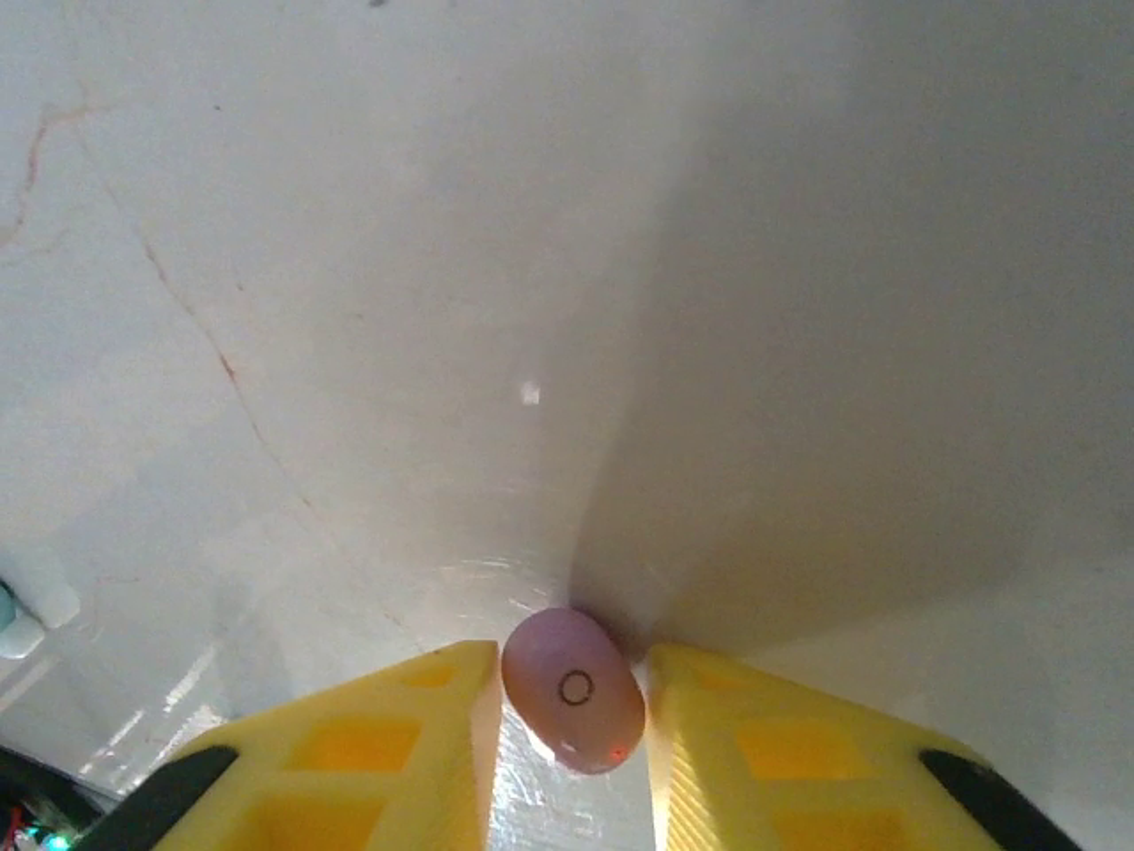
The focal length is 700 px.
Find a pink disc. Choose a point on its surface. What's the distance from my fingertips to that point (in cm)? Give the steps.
Where the fingertips would meet: pixel (573, 674), depth: about 9.4 cm
Pink disc: pixel (573, 690), depth: about 8.7 cm
Ahead = object depth - fingertip depth = 8.7 - 9.4 = -0.7 cm
Right of the fingertips: about 0.0 cm
Down from the fingertips: about -0.1 cm
Total distance = sqrt(ahead^2 + right^2 + down^2) = sqrt((-0.7)^2 + 0.0^2 + (-0.1)^2) = 0.7 cm
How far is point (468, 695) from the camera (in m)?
0.074
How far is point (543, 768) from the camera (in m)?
0.122
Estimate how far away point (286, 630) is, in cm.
13.4
